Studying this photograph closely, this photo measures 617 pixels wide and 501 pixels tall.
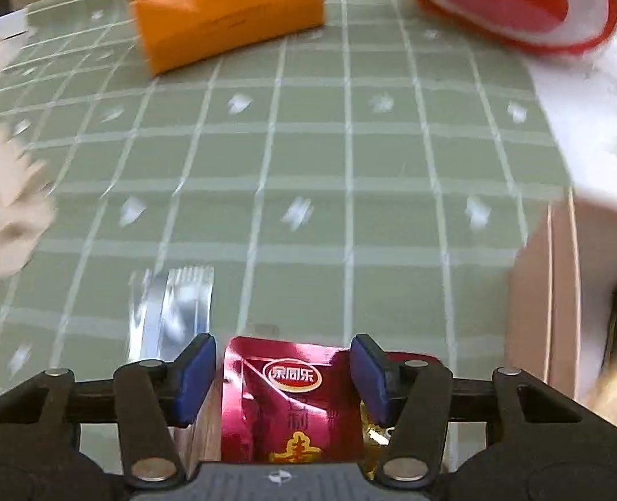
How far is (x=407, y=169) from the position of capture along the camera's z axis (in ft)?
0.805

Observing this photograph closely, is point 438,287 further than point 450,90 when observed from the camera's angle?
No

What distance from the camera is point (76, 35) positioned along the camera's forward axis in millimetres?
372

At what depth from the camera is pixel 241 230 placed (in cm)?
22.8

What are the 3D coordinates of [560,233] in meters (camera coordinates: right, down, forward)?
(0.103, -0.006, 0.152)

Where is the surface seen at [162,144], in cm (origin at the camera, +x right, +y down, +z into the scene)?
(-9.7, -7.1, 26.7)

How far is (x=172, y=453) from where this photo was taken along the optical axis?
60 mm

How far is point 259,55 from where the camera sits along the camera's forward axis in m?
0.313

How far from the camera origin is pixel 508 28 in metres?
0.292

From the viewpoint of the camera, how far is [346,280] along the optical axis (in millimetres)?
211

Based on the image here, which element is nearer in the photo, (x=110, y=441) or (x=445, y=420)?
(x=445, y=420)

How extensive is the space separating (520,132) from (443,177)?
7.7 centimetres

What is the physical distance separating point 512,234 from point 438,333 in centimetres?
7.5

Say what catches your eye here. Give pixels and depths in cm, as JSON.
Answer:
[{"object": "green checked tablecloth", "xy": [303, 143], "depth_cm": 25.9}, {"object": "pink box", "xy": [543, 303], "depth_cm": 15.3}, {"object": "orange tissue box", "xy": [222, 0], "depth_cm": 27.7}, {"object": "shiny red snack packet", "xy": [287, 400], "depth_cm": 12.4}]

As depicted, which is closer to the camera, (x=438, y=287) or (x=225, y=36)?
(x=438, y=287)

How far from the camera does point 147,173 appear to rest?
0.837 ft

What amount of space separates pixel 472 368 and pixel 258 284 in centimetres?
11.2

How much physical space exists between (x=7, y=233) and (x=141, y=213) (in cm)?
10.1
